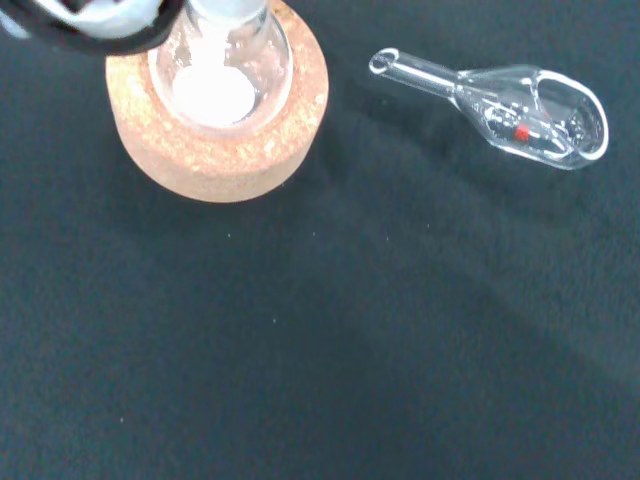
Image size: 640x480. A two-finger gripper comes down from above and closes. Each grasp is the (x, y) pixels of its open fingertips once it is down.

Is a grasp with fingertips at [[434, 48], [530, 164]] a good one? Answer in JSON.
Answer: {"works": false, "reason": "slips"}

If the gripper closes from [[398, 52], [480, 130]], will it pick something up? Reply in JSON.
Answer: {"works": false, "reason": "too_narrow"}

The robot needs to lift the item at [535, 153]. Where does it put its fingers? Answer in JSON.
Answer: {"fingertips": [[476, 150], [493, 63]]}

